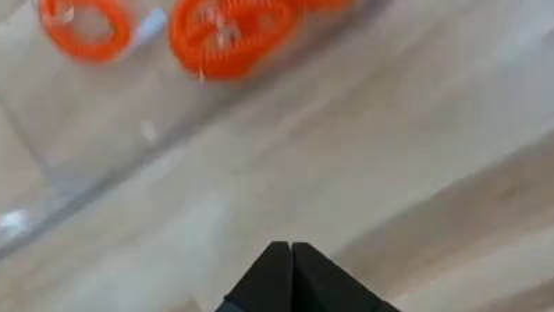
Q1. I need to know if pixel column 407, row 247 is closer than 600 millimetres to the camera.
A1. yes

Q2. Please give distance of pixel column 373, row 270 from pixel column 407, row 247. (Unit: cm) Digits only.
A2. 2.4

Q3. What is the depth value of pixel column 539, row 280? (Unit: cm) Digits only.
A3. 25.2

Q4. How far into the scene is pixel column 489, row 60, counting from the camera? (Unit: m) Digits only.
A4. 0.238

